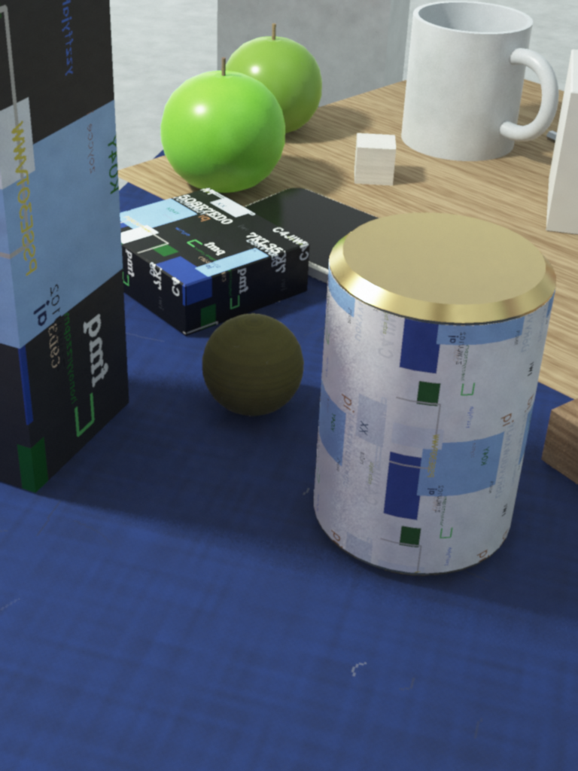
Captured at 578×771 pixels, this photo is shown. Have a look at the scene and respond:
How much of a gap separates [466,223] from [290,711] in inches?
6.79

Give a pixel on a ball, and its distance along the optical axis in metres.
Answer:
(252, 364), 0.449 metres

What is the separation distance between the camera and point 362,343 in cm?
35.3

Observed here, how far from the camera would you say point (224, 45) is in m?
2.678

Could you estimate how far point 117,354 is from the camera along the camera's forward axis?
1.505ft

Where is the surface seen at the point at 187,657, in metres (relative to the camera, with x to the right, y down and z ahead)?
(-0.033, 0.088, 0.362)

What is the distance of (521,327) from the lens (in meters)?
0.345

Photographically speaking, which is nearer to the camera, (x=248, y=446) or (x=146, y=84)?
(x=248, y=446)

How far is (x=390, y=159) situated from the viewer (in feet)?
2.229

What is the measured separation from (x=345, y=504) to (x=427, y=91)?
1.319ft

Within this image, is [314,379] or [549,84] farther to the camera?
[549,84]

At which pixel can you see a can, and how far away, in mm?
(427,388), 350 mm

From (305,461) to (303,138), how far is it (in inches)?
14.06

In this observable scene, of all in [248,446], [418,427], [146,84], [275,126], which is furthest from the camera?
[146,84]

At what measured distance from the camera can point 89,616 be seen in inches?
14.77

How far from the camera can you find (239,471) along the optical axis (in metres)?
0.444

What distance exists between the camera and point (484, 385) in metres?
0.351

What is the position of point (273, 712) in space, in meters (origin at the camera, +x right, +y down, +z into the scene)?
(-0.005, 0.100, 0.344)

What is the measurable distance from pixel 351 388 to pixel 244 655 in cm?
9.3
